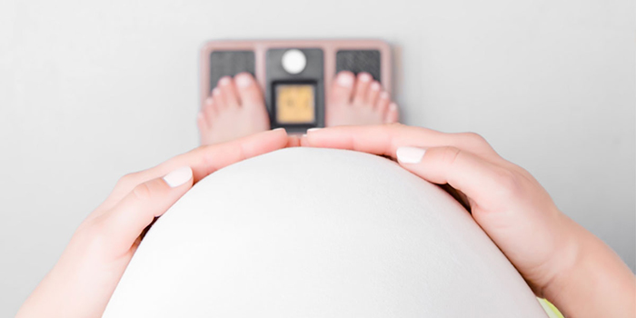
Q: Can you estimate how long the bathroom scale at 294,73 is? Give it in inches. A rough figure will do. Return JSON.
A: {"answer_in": 11}
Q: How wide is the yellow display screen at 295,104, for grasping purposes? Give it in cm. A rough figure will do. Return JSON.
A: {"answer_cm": 6}
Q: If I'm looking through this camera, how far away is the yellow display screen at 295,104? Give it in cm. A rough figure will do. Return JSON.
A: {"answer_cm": 94}
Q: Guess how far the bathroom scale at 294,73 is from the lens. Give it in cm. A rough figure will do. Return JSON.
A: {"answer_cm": 93}
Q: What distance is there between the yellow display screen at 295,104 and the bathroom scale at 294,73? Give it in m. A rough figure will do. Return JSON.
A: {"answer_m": 0.04}
